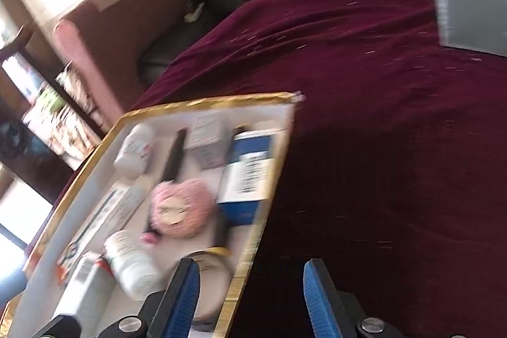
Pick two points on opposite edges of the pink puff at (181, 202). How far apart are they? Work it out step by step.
Physical size: about 4.6 cm
Endpoints: (179, 183), (186, 237)
Size in pixels = sqrt((186 - 179)^2 + (237 - 183)^2) = 54 px
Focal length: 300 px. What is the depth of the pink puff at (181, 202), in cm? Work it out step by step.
Distance = focal length * physical size / size in pixels = 300 * 4.6 / 54 = 25.6 cm
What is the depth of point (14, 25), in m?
1.96
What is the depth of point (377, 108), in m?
0.28
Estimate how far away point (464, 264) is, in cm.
16.5
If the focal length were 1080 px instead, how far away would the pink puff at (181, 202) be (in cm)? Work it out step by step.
Distance = focal length * physical size / size in pixels = 1080 * 4.6 / 54 = 92.0 cm
